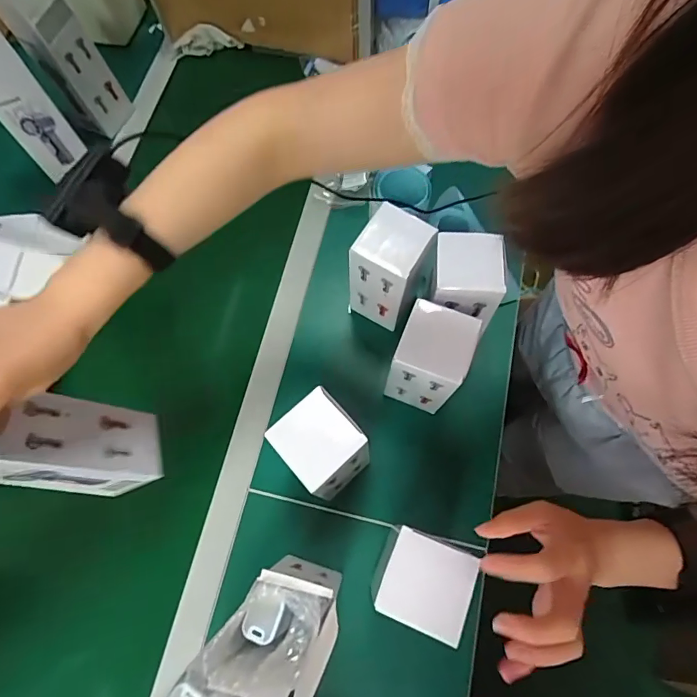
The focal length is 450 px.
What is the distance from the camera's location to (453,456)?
1.891 ft

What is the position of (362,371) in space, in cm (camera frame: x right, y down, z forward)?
(1.9, 3.1, 60.0)

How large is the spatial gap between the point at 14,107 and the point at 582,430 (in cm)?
82.9

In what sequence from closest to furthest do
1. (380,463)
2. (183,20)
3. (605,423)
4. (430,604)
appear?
1. (430,604)
2. (605,423)
3. (380,463)
4. (183,20)

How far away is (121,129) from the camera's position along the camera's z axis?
756 mm

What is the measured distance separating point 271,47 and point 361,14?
181 mm

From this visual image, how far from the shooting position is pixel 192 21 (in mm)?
751

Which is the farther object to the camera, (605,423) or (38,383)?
(605,423)

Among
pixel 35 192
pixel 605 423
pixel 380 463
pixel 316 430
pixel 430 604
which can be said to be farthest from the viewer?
pixel 35 192

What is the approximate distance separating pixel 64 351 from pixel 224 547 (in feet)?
1.047

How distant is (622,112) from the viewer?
0.555ft

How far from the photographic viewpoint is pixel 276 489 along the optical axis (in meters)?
0.562

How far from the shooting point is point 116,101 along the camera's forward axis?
72.4cm

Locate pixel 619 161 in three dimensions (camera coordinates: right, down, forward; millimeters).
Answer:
(105, -73, 173)

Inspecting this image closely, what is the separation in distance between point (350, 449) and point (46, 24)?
675 mm

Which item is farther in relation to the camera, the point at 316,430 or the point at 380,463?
the point at 380,463

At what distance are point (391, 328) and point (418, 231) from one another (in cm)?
16.1

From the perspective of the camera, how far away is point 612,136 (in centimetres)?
17.2

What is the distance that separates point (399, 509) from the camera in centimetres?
55.6

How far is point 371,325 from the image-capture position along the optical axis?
629 mm

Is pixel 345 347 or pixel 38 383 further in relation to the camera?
pixel 345 347

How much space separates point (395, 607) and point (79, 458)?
0.301 metres

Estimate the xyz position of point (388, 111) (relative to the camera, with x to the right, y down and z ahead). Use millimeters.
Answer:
(27, -158, 299)
